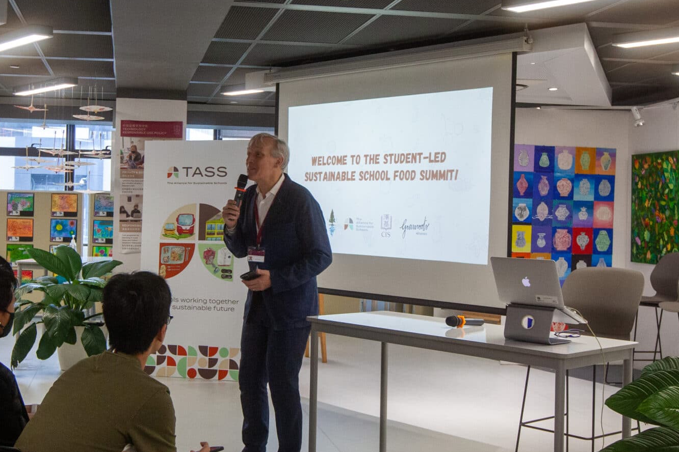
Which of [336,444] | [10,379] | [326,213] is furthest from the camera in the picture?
[326,213]

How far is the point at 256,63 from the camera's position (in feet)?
25.7

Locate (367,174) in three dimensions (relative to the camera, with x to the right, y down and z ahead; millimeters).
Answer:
(229, -434, 6922)

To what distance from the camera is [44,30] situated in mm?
6400

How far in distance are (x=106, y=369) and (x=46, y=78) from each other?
771 cm

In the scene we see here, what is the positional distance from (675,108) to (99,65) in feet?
19.3

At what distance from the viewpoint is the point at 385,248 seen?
22.5 ft

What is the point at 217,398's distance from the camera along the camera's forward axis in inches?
231

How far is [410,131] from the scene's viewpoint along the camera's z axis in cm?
668

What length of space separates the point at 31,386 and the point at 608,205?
6.39 m

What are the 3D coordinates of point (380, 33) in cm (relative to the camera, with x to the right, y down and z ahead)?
(31, -152, 650)

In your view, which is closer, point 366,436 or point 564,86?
point 366,436

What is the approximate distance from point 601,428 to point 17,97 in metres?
8.22

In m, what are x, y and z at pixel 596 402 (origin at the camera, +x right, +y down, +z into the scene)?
(1.97, 1.37, 6.42)

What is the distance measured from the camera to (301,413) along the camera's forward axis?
413 centimetres

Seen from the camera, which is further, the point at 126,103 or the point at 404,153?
the point at 126,103

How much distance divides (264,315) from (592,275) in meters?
2.15

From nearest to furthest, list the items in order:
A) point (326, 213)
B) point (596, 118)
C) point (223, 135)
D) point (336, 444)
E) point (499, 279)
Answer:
point (499, 279)
point (336, 444)
point (326, 213)
point (596, 118)
point (223, 135)

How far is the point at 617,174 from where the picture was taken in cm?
930

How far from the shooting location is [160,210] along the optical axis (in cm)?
643

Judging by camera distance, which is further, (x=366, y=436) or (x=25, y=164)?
(x=25, y=164)

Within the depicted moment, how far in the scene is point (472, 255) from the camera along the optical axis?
6.36 m

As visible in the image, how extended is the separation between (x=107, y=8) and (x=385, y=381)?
3.48 metres
